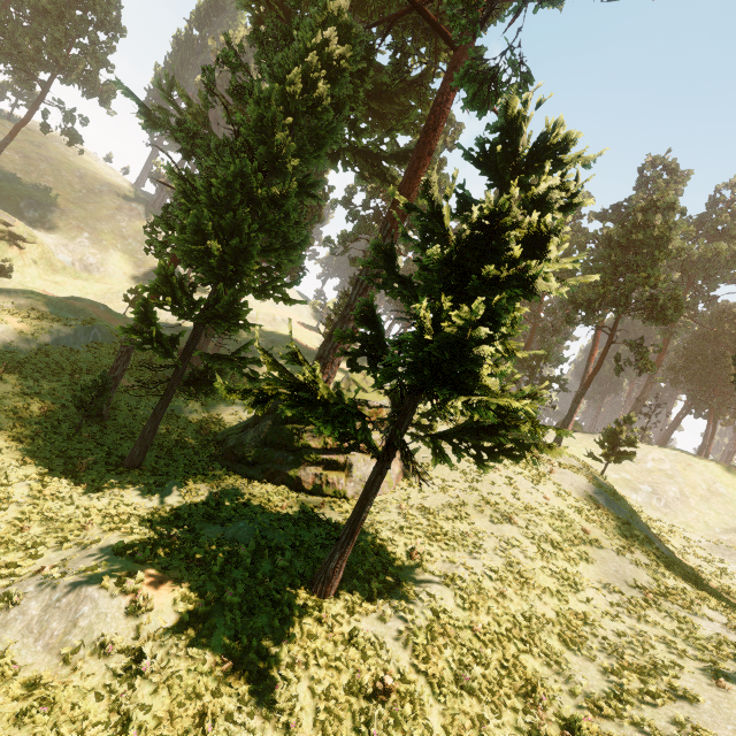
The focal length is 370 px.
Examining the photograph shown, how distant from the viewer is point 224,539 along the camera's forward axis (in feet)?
43.6

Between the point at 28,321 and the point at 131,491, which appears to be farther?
the point at 28,321

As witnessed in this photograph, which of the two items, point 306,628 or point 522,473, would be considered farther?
point 522,473

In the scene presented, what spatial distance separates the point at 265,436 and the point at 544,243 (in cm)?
1613

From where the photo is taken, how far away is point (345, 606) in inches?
448

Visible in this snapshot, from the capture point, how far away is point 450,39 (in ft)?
65.8

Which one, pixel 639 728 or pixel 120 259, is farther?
pixel 120 259

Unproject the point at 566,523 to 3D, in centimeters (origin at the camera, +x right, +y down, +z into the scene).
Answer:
(988, 776, 1833)

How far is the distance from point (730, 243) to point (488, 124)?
6378 cm

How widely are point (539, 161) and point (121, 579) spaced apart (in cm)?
1679

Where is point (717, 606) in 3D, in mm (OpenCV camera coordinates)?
(14864, 10162, 15672)

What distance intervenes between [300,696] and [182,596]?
395cm

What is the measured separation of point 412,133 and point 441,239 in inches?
1046

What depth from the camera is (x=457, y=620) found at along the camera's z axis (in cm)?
1169

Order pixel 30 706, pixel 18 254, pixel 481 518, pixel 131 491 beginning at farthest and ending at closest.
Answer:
1. pixel 18 254
2. pixel 481 518
3. pixel 131 491
4. pixel 30 706

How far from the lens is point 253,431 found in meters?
20.2

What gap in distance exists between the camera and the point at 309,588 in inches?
454

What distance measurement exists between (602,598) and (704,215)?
2675 inches

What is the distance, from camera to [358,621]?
11039 mm

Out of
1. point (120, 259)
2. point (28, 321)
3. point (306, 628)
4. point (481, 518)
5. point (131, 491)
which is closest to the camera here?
point (306, 628)

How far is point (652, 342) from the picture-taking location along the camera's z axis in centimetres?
7256

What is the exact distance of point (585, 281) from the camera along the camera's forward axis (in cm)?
1023

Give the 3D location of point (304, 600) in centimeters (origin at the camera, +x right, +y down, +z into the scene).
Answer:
(-190, 692, 1094)
